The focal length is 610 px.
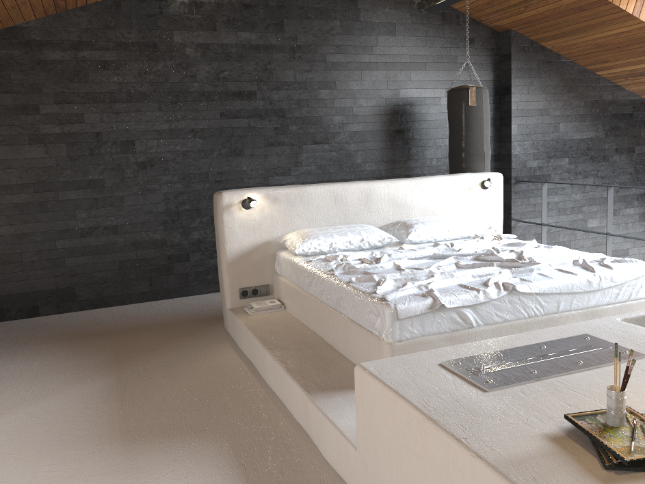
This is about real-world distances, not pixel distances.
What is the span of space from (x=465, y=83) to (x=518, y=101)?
657 mm

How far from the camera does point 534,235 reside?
737 cm

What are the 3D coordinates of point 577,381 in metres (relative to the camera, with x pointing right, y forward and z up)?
(0.88, 2.09, -0.48)

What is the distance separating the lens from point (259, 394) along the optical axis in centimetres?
356

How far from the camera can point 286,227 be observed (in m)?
4.82

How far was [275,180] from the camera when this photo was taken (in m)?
6.25

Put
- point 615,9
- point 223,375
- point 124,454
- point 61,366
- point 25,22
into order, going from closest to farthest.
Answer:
point 124,454
point 223,375
point 61,366
point 25,22
point 615,9

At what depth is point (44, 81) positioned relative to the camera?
5327 mm

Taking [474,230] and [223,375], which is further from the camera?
[474,230]

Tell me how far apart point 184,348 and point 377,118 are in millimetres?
3424

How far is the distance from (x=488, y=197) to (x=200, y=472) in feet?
12.1

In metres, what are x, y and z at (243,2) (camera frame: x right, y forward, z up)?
(-0.77, 5.90, 2.33)

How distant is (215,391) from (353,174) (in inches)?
138

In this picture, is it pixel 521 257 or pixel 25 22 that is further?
pixel 25 22

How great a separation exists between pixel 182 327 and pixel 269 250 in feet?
3.27

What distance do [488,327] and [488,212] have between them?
245cm

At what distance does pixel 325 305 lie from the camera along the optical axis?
3803 mm

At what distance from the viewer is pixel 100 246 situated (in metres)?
5.68

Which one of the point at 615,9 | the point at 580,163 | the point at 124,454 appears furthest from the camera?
the point at 580,163

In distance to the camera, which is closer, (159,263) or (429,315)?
(429,315)

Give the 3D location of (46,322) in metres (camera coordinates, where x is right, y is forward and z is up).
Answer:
(-2.44, 5.36, -0.71)

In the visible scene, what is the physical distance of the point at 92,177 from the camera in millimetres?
5579

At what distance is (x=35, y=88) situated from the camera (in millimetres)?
5311
